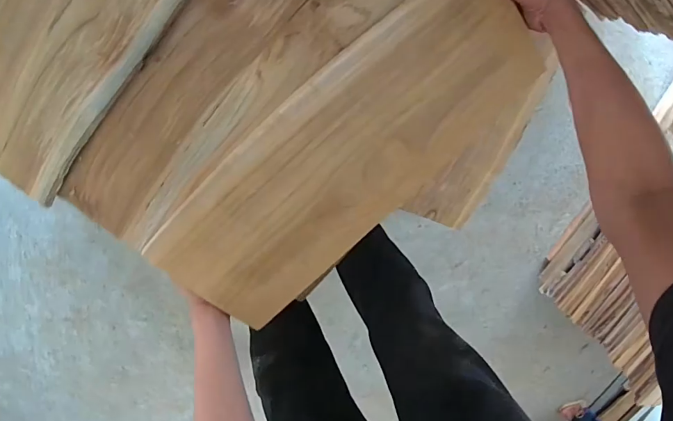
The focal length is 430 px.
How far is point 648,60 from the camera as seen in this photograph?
963 millimetres

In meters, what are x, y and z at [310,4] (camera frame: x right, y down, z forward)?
(-0.031, -0.198, 0.380)

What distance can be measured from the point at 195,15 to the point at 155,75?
2.84 inches

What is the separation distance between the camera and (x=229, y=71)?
0.410 meters

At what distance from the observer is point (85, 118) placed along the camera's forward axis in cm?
38.6

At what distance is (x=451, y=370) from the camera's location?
48.4cm

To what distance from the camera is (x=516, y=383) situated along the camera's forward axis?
66.10 inches

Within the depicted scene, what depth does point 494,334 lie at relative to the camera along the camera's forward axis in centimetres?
138.7

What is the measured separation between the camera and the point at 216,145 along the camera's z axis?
0.428m

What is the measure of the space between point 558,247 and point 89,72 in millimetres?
1286

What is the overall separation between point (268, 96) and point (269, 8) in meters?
0.088

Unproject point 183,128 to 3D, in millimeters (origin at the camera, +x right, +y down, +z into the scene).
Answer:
(-163, -83, 425)

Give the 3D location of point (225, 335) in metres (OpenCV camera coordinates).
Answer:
(-0.139, 0.152, 0.499)

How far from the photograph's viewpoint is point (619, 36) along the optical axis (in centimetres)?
92.0

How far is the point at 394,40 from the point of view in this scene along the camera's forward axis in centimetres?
39.9

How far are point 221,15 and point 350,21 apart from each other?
129 mm
